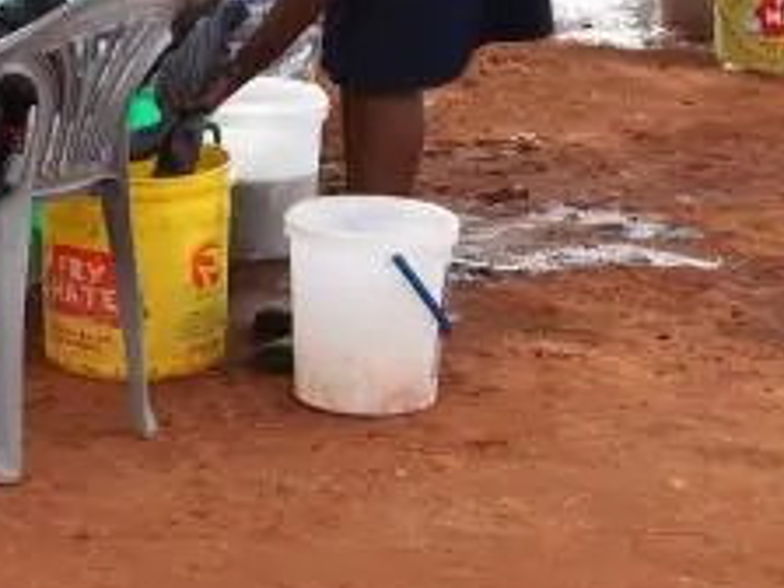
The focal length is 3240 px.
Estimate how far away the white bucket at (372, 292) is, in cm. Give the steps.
Endpoints: (372, 195), (372, 417)
True size: about 32.8 cm
Size in the image = 417 - 195 = 222 px
Depth = focal length * true size / size in the image = 3240 * 32.8 / 222 = 478.7 cm
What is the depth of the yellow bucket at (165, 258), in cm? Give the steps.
Endpoints: (151, 160), (151, 381)
True size: about 33.7 cm
Size in the image = 381 - 160 = 221 px
Depth = focal length * true size / size in the image = 3240 * 33.7 / 221 = 494.1 cm
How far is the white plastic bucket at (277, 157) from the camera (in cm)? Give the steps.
Endpoints: (276, 76), (252, 263)
True size: about 32.1 cm
Size in the image = sqrt((276 - 252)^2 + (263 - 76)^2) = 189 px
Depth = focal length * true size / size in the image = 3240 * 32.1 / 189 = 550.3 cm
